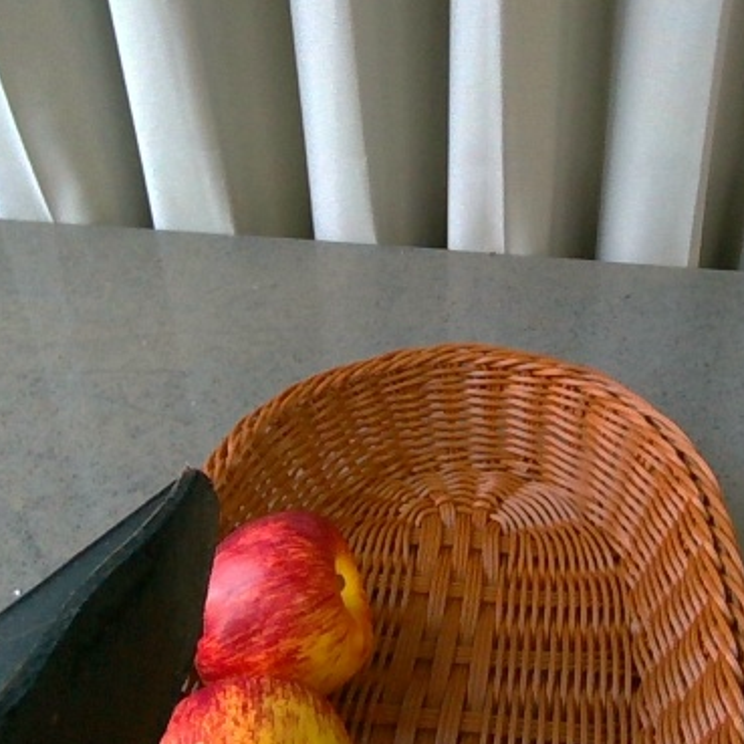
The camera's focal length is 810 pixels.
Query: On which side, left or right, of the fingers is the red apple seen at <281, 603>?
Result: Left.
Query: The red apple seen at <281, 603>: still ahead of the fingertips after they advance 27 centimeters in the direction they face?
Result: No.
